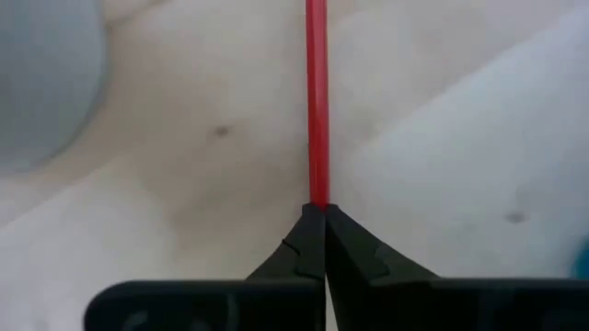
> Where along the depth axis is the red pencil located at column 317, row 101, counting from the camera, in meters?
0.11 m
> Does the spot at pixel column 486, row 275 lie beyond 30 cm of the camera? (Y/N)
N
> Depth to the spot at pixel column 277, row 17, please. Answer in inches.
5 in
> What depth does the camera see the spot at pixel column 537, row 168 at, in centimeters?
13 cm
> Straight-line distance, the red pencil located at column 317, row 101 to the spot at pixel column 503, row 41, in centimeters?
9 cm
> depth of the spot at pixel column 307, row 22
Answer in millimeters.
118 mm
